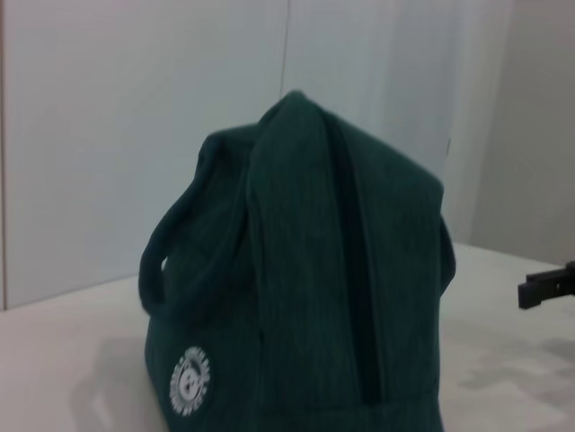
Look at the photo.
Report the depth value at the point at (497, 22). Answer: 51.1 inches
Tell me the distance from the viewpoint to the point at (548, 42). Answer: 53.6 inches
what depth is the point at (442, 147) at Answer: 47.7 inches
Depth estimate for the point at (499, 279), please. Answer: 26.6 inches
camera to the point at (488, 277) distance pls Answer: 26.8 inches
If I'm looking through this camera, how far away is the point at (423, 83)? Answer: 41.6 inches
What is the distance between the camera and the point at (516, 283)? Answer: 26.5 inches
